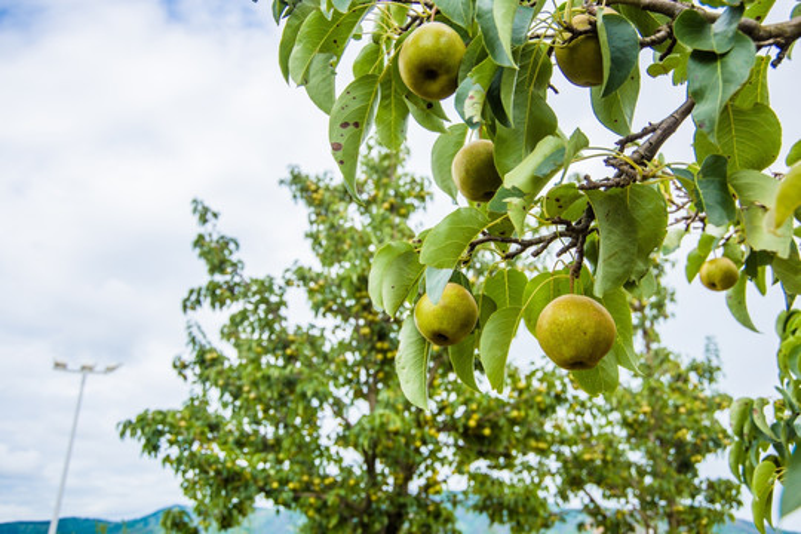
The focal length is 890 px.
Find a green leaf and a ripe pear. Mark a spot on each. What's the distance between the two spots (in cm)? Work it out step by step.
Green leaf: pixel (527, 110), depth: about 69.8 cm
Ripe pear: pixel (576, 331), depth: about 72.1 cm
Difference across the image: about 18.1 cm
Depth difference = 72.1 - 69.8 = 2.3 cm
Distance = sqrt(difference across the image^2 + depth difference^2) = sqrt(18.1^2 + 2.3^2) = 18.2 cm
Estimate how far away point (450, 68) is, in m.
0.721
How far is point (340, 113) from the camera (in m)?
0.781
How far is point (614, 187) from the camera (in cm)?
68.9
